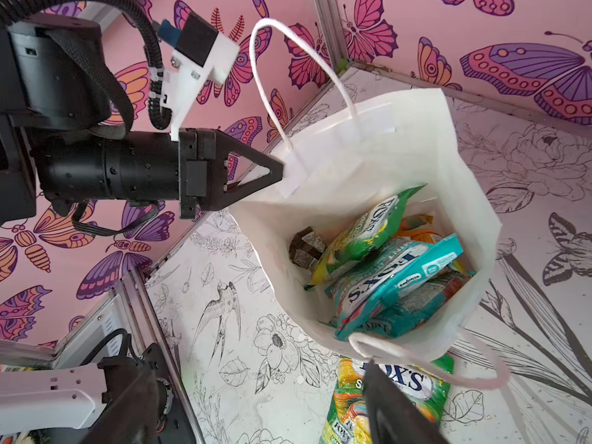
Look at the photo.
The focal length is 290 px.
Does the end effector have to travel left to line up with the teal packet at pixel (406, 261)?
Nope.
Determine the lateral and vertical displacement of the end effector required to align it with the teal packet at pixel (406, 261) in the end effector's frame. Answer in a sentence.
In the gripper's own frame, pointing the fingers straight at the teal packet at pixel (406, 261) calls for a shift of 141 mm right and 63 mm down.
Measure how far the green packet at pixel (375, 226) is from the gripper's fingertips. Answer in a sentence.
From the fingertips, the distance to the green packet at pixel (375, 226) comes to 275 mm.
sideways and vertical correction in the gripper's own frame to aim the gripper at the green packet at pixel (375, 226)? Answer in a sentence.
To center the green packet at pixel (375, 226) on the tool axis, the gripper moves 137 mm right and 65 mm down.
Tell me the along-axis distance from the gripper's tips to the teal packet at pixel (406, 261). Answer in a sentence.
In the pointing direction, the distance still to close between the jaws and the teal packet at pixel (406, 261) is 160 mm.
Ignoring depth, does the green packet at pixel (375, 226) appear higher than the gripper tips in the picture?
Yep.
